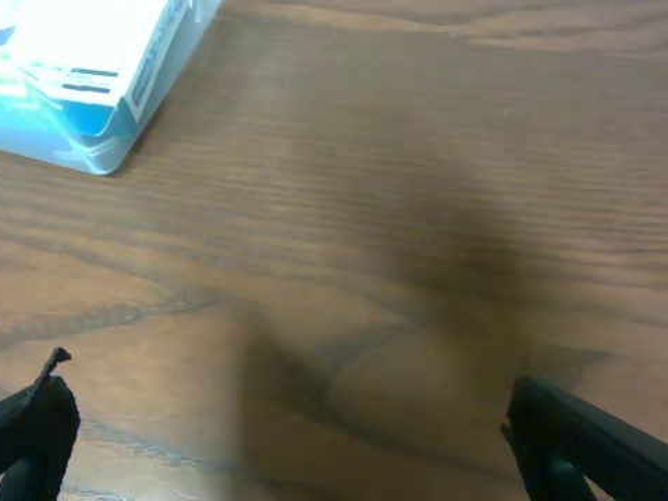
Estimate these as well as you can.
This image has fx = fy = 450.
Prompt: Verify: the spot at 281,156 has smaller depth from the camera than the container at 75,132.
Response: Nope

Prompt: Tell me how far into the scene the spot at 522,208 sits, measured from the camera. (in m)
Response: 0.222m

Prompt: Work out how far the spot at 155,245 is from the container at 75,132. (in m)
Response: 0.061m

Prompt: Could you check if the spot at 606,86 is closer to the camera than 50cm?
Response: Yep

